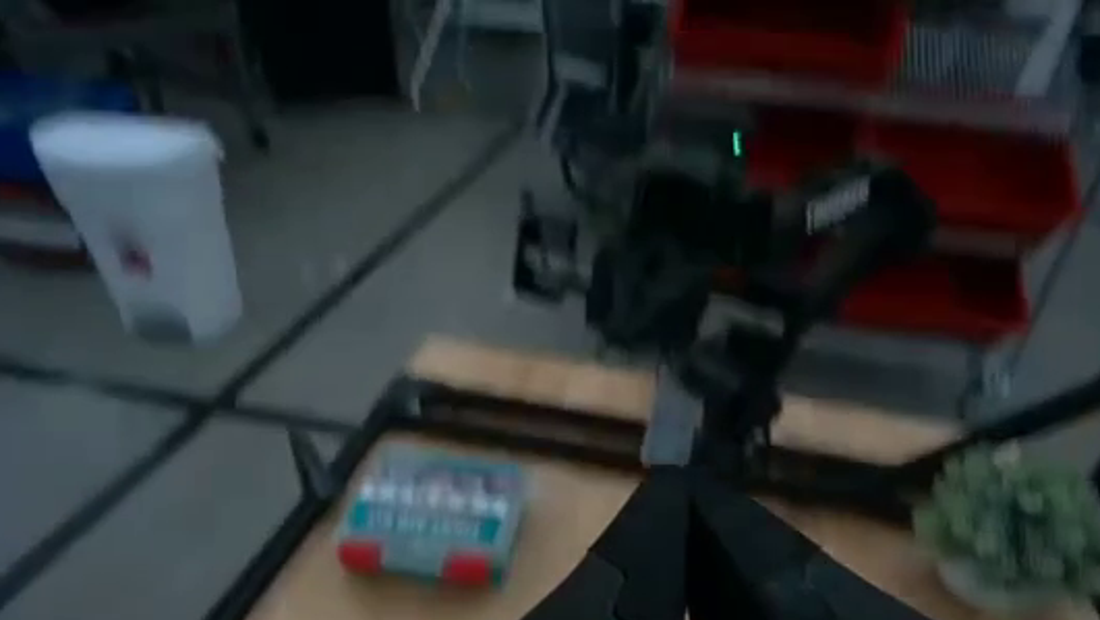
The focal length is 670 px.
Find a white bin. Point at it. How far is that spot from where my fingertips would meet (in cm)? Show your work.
Where the fingertips would meet: pixel (683, 496), depth ≈ 11.0 cm
White bin: pixel (131, 166), depth ≈ 185.6 cm
Ahead = object depth - fingertip depth = 185.6 - 11.0 = 174.6 cm
Right of the fingertips ≈ -138.2 cm
Down from the fingertips ≈ -61.4 cm
Total distance = √(ahead² + right² + down²) = √(174.6² + (-138.2)² + (-61.4)²) = 231.0 cm
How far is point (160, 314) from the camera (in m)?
2.195
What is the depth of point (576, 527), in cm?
64.5
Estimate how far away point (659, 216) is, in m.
0.422
